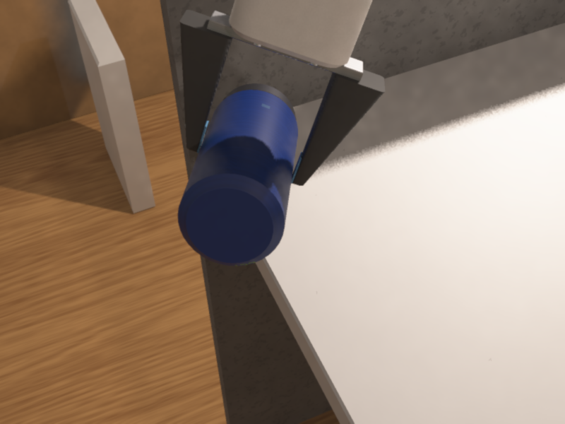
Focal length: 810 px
- the jar at (x=241, y=178) distance from viewpoint: 44.4 centimetres.
- the surface at (x=80, y=245) depth (from camera): 145.3 centimetres.
- the surface at (x=308, y=123)/the surface at (x=300, y=175) farther from lens: The surface at (x=308, y=123).
